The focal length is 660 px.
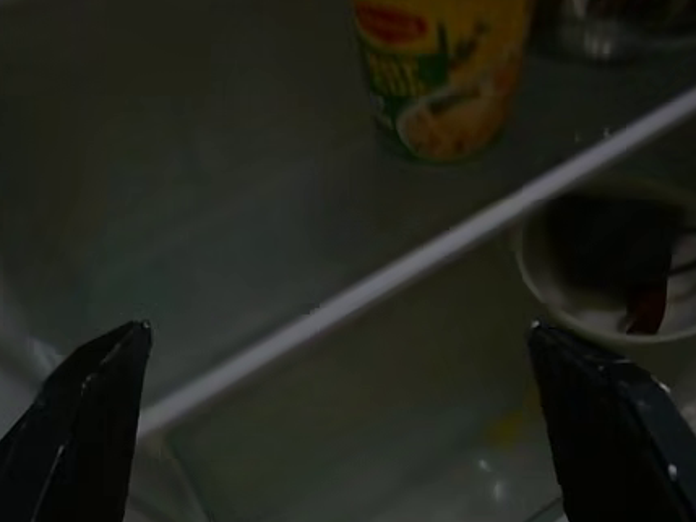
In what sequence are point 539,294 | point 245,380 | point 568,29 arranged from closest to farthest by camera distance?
point 245,380 → point 568,29 → point 539,294

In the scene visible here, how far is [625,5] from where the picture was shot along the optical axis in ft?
0.955

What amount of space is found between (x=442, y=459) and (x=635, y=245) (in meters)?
0.204

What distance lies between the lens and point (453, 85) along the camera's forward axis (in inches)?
10.87

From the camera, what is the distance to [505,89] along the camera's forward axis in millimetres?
290

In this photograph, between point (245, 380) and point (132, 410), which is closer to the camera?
point (132, 410)

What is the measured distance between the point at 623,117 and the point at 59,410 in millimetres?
314

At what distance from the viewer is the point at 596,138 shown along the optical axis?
32.5 centimetres

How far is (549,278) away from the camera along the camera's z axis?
1.605 ft

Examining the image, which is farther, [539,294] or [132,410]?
[539,294]

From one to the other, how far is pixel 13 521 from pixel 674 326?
47.9 centimetres

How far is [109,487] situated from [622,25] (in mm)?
298

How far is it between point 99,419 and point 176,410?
0.149 metres

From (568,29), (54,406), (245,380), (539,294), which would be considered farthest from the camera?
(539,294)

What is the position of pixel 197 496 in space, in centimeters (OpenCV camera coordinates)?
(-10.6, 16.6, 45.7)

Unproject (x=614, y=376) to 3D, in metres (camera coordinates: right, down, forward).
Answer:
(0.035, 0.015, 0.087)

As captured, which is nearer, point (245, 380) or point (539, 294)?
point (245, 380)

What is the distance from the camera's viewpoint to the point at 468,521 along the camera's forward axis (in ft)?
1.477

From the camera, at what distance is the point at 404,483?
18.68 inches

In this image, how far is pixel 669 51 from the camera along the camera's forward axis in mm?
315

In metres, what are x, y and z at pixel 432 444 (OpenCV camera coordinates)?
(0.063, 0.137, 0.491)

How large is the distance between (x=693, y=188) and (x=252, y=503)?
39.6cm

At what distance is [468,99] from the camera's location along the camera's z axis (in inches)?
11.20
